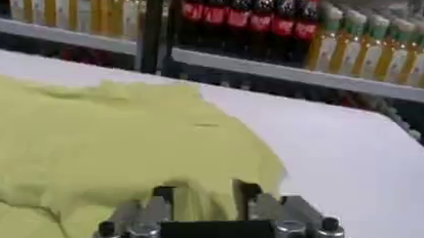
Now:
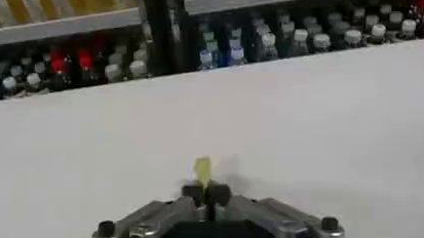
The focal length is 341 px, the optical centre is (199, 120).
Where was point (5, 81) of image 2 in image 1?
hidden
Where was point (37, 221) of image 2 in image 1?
[44, 101]
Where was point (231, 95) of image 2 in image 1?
[166, 89]
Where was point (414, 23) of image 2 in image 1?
hidden
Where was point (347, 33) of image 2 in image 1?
hidden
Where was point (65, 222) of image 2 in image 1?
[58, 105]
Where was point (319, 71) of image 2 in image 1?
[220, 93]
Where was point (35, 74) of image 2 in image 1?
hidden
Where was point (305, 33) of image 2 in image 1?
hidden
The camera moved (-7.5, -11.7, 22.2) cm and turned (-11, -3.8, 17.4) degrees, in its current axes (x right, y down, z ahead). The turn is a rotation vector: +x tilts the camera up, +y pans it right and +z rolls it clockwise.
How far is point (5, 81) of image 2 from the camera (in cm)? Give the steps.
Same point in image 1: hidden, so can't triangulate
Depth by eye ≈ 91.3 cm
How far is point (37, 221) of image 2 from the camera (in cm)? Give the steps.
Same point in image 1: (44, 101)
Lens distortion: small
With the camera's turn undone = (44, 101) rotated by (11, 3.8, -17.4) degrees = (60, 80)
Shift in y = 80 - 221 = -141 px
Pixels from centre = 80 - 120 = -40 px
Depth = (focal length · move down - pixels from centre · move ahead) / shift = (341 · (-11.7) - (-40) · 22.2) / (-141) = (-3989.7 - (-888)) / (-141) = -3101.7 / (-141) = 22.0 cm
